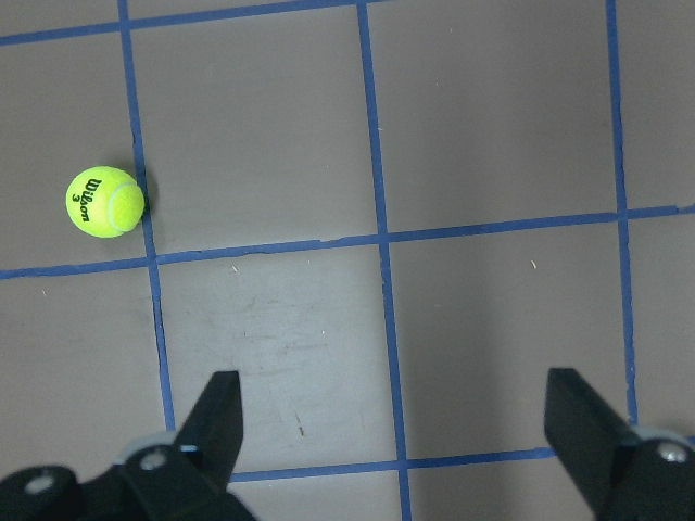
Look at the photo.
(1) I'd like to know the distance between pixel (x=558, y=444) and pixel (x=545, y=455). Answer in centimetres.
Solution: about 44.1 cm
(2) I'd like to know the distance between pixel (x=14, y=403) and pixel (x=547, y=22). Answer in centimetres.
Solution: about 67.1 cm
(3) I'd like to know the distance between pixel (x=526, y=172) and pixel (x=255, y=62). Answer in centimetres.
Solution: about 29.0 cm
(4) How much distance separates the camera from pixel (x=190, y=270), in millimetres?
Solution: about 520 mm
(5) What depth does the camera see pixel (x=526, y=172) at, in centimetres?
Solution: about 50.6 cm
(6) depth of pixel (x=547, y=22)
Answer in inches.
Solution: about 19.5 in
